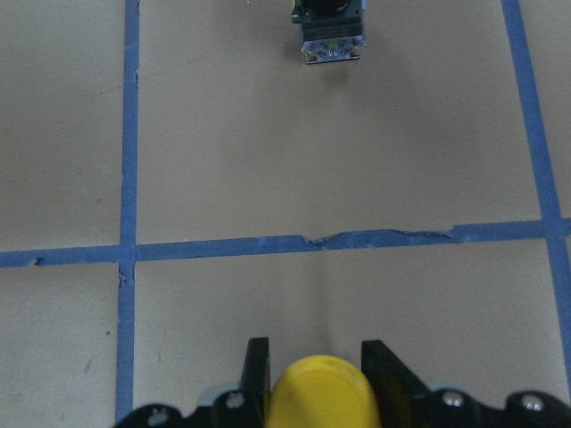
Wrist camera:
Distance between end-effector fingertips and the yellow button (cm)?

2.2 cm

